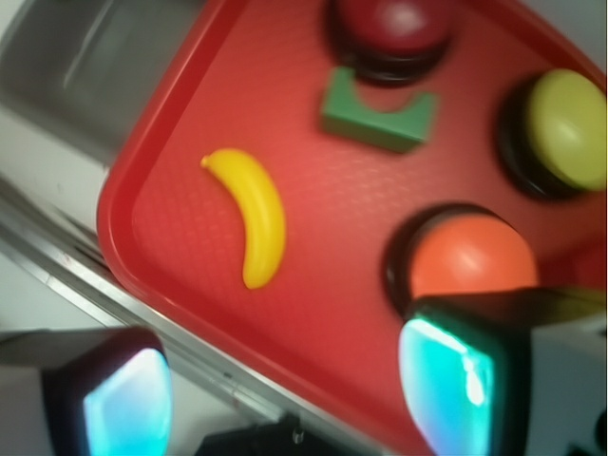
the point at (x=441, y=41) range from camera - 18 centimeters
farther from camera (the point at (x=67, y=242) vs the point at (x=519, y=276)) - the point at (x=67, y=242)
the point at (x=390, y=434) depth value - 19 centimeters
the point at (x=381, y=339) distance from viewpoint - 20 centimeters
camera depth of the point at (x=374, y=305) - 20 centimeters
